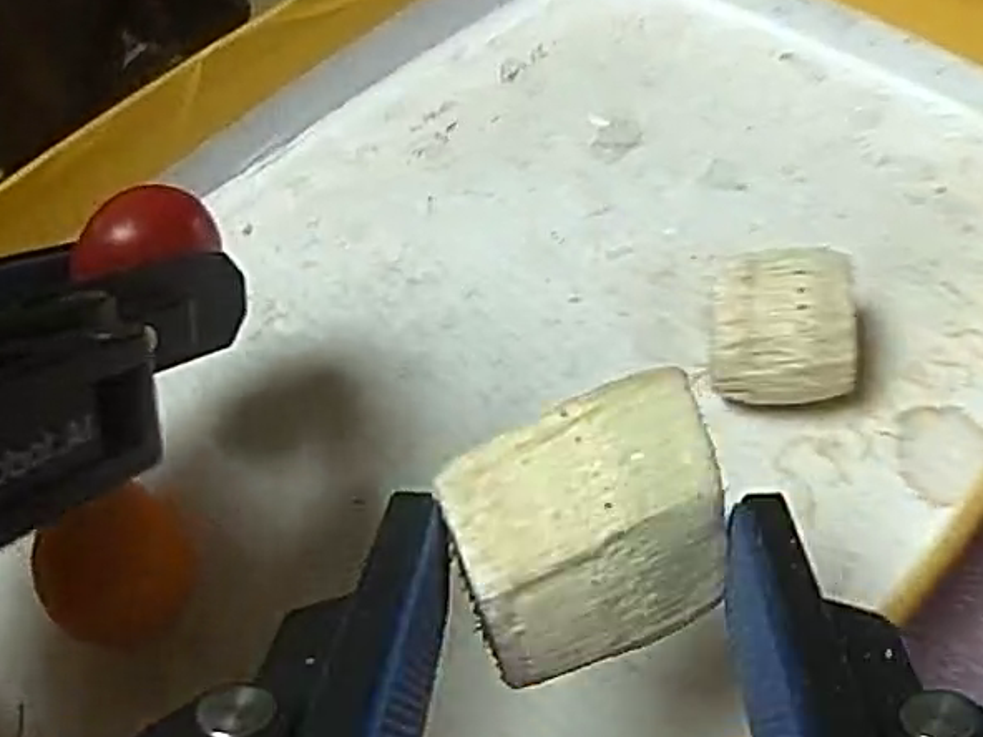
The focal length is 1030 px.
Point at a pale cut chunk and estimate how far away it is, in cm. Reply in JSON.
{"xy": [586, 520], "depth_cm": 10.8}
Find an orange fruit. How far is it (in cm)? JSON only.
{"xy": [115, 565], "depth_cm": 17.1}
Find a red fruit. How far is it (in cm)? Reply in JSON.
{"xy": [143, 228], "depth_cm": 18.3}
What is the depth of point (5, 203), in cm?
23.5
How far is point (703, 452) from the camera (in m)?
0.11
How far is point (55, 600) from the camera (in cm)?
16.9
